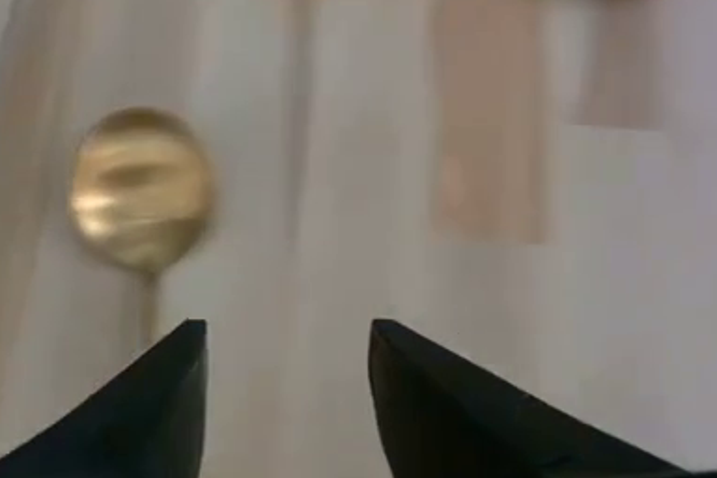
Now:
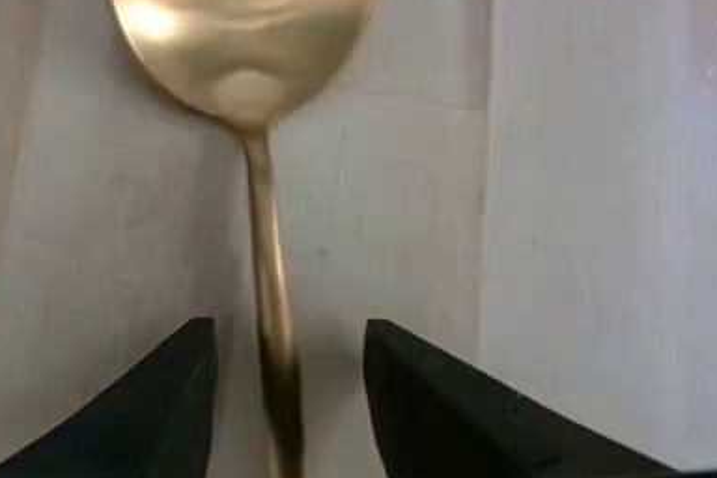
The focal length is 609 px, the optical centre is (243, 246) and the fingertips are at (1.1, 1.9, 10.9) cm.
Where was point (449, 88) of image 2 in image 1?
[273, 243]
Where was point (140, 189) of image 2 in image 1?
[90, 312]
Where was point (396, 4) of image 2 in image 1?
[244, 200]
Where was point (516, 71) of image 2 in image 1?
[313, 232]
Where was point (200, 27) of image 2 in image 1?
[121, 221]
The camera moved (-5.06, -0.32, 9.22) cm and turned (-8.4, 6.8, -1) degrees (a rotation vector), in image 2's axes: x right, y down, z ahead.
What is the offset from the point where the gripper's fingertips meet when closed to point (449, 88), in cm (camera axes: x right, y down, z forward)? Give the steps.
Same point in image 1: (273, 243)
Lens distortion: small
With the camera's turn undone = (273, 243) rotated by (8.4, -6.8, 1) degrees = (201, 153)
Shift in x = 201 - 449 = -248 px
Pixels from centre = 201 - 243 = -42 px
Depth = (focal length * move right - pixels from centre * move ahead) / shift = (609 * (-5.06) - (-42) * 9.22) / (-248) = (-3081.54 - (-387.24)) / (-248) = -2694.3 / (-248) = 10.9 cm
Right of the camera = (x - centre x) * depth / focal length = (449 - 243) * 10.9 / 609 = 3.7 cm
Down from the camera = (y - centre y) * depth / focal length = (88 - 246) * 10.9 / 609 = -2.8 cm
From the fingertips = (right, down, depth) - fingertips = (3.7, -2.8, 10.9) - (1.1, 1.9, 10.9) = (2.6, -4.7, 0.0) cm
Would closing now pinch that exact spot? no
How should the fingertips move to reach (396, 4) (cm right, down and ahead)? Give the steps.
Same point in image 1: (244, 200)
Lens distortion: small
With the camera's turn undone = (244, 200) rotated by (8.4, -6.8, 1) degrees = (172, 107)
Shift in x = 172 - 396 = -224 px
Pixels from centre = 172 - 243 = -71 px
Depth = (focal length * move right - pixels from centre * move ahead) / shift = (609 * (-5.06) - (-71) * 9.22) / (-224) = (-3081.54 - (-654.62)) / (-224) = -2426.92 / (-224) = 10.8 cm
Right of the camera = (x - centre x) * depth / focal length = (396 - 243) * 10.8 / 609 = 2.7 cm
Down from the camera = (y - centre y) * depth / focal length = (4 - 246) * 10.8 / 609 = -4.3 cm
From the fingertips = (right, down, depth) - fingertips = (2.7, -4.3, 10.8) - (1.1, 1.9, 10.9) = (1.6, -6.2, -0.1) cm
Would closing now pinch that exact spot? no
